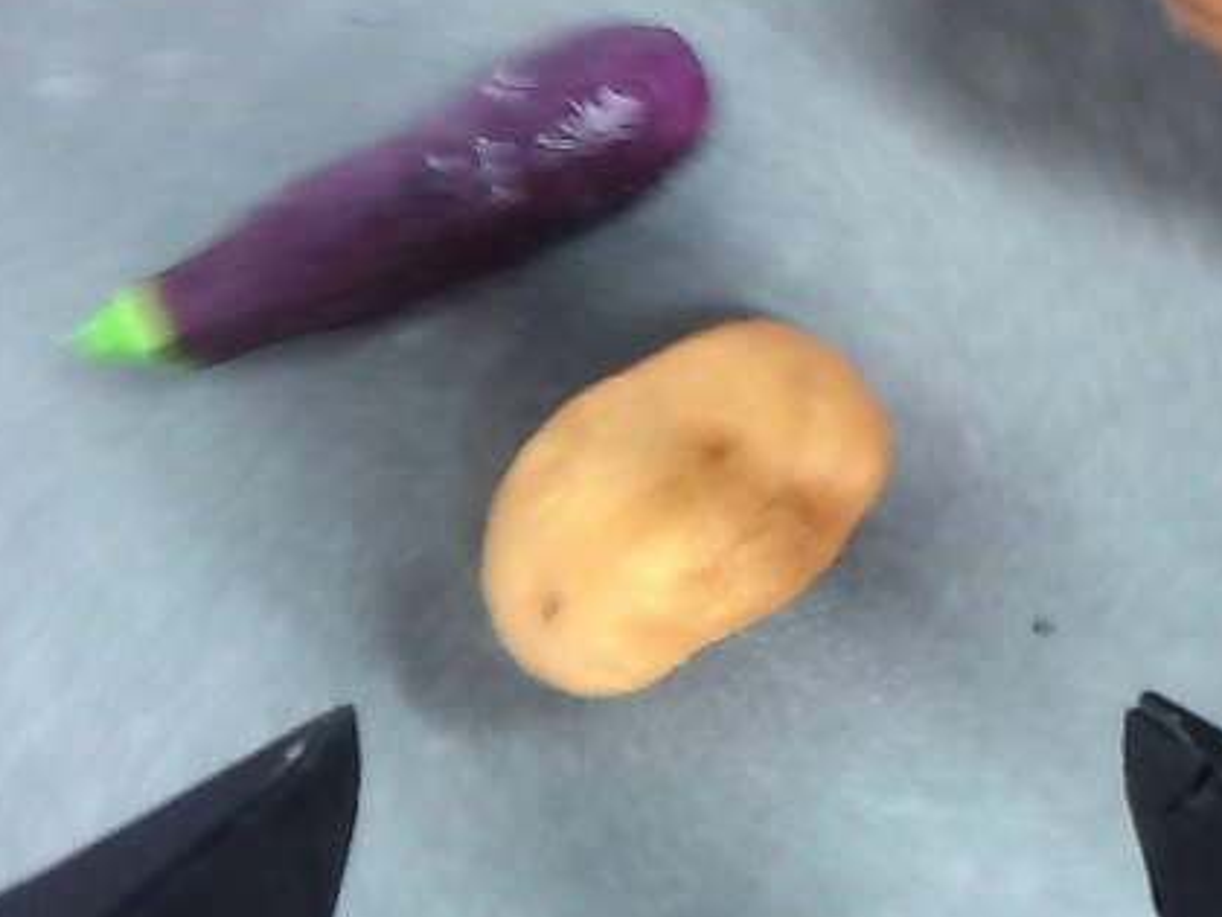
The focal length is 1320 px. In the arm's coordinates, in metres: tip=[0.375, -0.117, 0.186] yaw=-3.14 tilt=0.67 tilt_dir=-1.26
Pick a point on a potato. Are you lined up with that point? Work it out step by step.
Potato: pixel (696, 487)
Going straight down, the gripper lands at: (931, 802)
Offset right in the image: about -0.038 m
Offset up in the image: about 0.060 m
Image right, in the arm's axes = (cos(yaw), sin(yaw)) = (cos(-3.14), sin(-3.14)) = (-1.000, -0.002)
Image up, in the arm's axes = (-sin(yaw), cos(yaw)) = (0.002, -1.000)
Move = offset right * image right + offset up * image up = -0.038 * (-1.000, -0.002) + 0.060 * (0.002, -1.000) = (0.038, -0.060) m
Goal = tip + move = (0.375, -0.117) + (0.038, -0.060) = (0.413, -0.177) m
Length of the move = sqrt(0.038^2 + (-0.060)^2) = 0.071 m
Lined up (within 0.02 m)? 0.071 >= 0.02, so no
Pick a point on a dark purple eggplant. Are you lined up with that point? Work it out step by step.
Dark purple eggplant: pixel (560, 138)
Going straight down, the gripper lands at: (931, 802)
Offset right in the image: about -0.075 m
Offset up in the image: about 0.150 m
Image right, in the arm's axes = (cos(yaw), sin(yaw)) = (cos(-3.14), sin(-3.14)) = (-1.000, -0.002)
Image up, in the arm's axes = (-sin(yaw), cos(yaw)) = (0.002, -1.000)
Move = offset right * image right + offset up * image up = -0.075 * (-1.000, -0.002) + 0.150 * (0.002, -1.000) = (0.075, -0.150) m
Goal = tip + move = (0.375, -0.117) + (0.075, -0.150) = (0.450, -0.267) m
Length of the move = sqrt(0.075^2 + (-0.150)^2) = 0.168 m
Lined up (within 0.02 m)? 0.168 >= 0.02, so no
